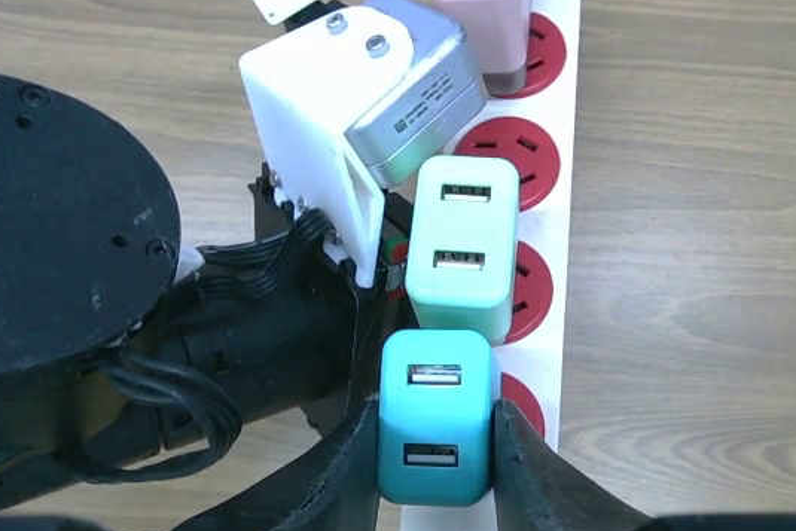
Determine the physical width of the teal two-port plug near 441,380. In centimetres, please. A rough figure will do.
About 2 cm across.
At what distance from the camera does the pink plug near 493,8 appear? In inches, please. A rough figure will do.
Around 6 in.
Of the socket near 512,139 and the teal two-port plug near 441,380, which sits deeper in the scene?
The socket is farther.
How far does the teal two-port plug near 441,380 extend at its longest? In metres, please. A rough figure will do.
It's 0.04 m long.
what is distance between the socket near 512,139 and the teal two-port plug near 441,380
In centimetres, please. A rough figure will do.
7 cm or so.
